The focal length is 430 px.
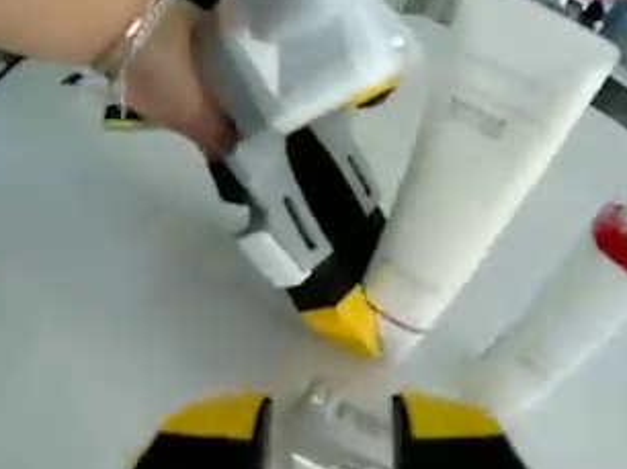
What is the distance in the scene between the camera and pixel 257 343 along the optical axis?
21.7 centimetres

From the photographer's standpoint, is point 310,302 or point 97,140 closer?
point 310,302

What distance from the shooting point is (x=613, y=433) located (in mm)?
210

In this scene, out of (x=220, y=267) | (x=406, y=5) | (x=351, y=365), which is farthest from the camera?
(x=406, y=5)

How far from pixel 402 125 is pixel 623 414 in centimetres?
35.3

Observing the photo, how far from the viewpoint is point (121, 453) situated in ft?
0.512

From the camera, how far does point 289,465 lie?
0.173 metres

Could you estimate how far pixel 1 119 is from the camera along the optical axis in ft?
0.964

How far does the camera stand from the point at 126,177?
28.3cm

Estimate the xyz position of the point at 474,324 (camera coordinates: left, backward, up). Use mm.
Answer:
(-103, -259, -59)

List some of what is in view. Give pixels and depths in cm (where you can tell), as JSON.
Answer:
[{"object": "clear bottle", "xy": [337, 467]}, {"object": "round white table", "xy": [35, 320], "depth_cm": 18.7}]

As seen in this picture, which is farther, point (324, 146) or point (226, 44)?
point (324, 146)

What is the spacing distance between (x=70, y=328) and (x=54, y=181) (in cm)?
12.5

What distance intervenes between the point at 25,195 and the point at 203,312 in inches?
6.10

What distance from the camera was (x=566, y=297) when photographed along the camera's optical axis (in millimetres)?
155

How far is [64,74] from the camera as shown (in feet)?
1.215

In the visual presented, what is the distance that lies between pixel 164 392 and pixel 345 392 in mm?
89

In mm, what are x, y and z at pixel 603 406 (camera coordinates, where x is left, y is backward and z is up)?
(-195, -225, -121)
